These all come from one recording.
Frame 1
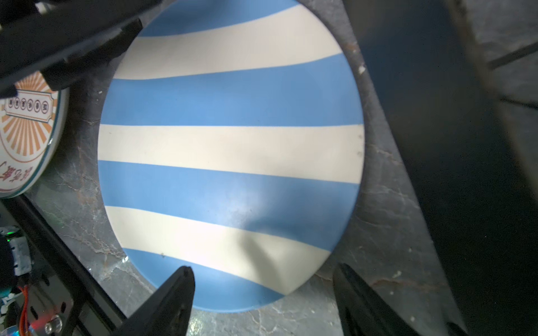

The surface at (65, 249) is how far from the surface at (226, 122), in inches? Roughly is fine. 9
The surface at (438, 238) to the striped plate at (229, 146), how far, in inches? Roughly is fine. 5
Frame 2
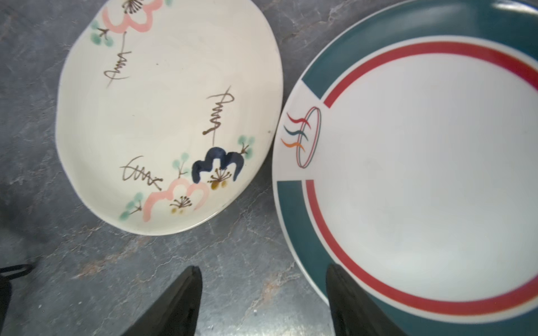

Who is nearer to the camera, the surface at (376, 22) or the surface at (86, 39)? surface at (376, 22)
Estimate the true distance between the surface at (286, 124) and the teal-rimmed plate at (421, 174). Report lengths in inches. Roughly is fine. 4
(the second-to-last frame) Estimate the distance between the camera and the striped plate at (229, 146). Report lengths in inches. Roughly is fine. 5
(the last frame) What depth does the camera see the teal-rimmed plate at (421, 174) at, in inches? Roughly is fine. 5
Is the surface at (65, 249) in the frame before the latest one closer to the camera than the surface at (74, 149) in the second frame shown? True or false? false
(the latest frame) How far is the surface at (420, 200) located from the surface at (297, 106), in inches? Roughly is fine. 4
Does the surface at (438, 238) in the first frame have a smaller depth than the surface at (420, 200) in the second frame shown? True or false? true
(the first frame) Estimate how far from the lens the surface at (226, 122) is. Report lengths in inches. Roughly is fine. 5
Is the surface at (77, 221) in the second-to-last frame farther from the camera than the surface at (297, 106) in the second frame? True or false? true
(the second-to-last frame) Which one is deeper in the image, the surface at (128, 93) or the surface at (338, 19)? surface at (128, 93)
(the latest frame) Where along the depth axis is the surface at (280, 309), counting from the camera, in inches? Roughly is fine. 5
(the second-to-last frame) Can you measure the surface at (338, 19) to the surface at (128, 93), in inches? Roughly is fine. 6
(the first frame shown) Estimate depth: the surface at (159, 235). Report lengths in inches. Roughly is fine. 5
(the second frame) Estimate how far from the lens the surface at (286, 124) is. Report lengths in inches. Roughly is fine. 5
